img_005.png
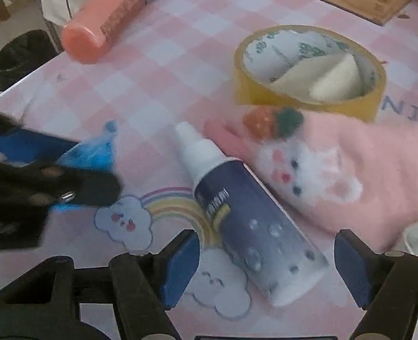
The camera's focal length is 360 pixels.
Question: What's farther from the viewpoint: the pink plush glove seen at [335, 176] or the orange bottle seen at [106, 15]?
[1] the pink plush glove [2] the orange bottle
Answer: [2]

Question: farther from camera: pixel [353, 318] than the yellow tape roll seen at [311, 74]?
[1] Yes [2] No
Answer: [2]

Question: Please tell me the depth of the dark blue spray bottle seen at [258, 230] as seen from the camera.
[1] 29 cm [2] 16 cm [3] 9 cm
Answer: [2]

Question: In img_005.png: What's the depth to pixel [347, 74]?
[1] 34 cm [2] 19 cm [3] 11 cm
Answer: [2]

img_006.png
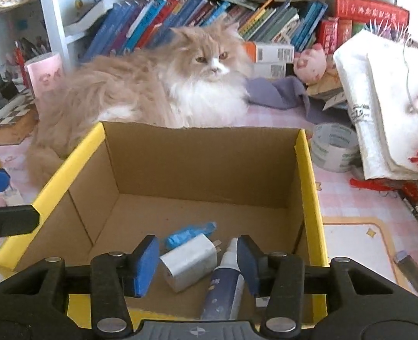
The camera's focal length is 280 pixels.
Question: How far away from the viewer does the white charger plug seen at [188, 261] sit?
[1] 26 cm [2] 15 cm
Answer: [1]

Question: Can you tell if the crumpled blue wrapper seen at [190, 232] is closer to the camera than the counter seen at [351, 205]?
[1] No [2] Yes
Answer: [2]

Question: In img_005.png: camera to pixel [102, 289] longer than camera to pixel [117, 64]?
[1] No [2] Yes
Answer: [1]

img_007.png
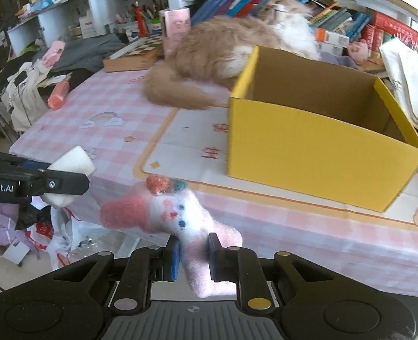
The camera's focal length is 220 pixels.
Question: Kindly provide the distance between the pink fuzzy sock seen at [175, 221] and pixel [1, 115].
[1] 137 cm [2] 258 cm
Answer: [1]

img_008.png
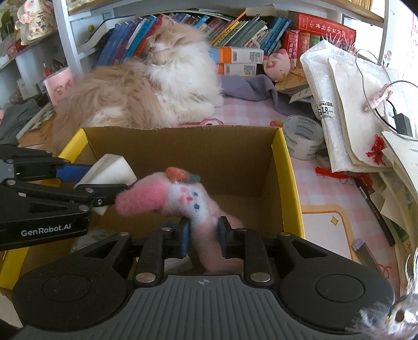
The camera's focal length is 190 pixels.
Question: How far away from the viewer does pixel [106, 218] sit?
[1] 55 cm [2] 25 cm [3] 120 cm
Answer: [2]

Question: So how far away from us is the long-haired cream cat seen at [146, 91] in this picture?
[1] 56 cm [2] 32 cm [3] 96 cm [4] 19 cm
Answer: [2]

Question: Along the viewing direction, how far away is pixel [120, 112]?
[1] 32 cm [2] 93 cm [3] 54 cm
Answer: [1]

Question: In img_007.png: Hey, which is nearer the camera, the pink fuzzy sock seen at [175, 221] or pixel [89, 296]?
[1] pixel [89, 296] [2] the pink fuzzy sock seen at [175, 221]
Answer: [1]

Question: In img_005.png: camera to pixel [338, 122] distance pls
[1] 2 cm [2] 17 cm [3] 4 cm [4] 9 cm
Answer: [2]

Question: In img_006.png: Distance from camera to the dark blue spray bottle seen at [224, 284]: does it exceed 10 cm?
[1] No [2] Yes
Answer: [2]

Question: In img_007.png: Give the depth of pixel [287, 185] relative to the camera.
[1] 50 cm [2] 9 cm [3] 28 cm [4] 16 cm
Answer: [3]

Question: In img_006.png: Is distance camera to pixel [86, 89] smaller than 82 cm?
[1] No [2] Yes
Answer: [2]

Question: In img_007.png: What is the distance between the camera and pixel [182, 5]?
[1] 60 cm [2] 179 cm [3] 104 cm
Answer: [1]

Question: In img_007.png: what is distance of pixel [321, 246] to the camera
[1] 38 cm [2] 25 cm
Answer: [2]

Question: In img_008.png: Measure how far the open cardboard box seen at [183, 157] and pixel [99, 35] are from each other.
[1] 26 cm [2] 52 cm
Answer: [2]

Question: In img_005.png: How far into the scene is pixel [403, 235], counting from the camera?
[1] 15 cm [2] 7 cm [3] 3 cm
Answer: [1]

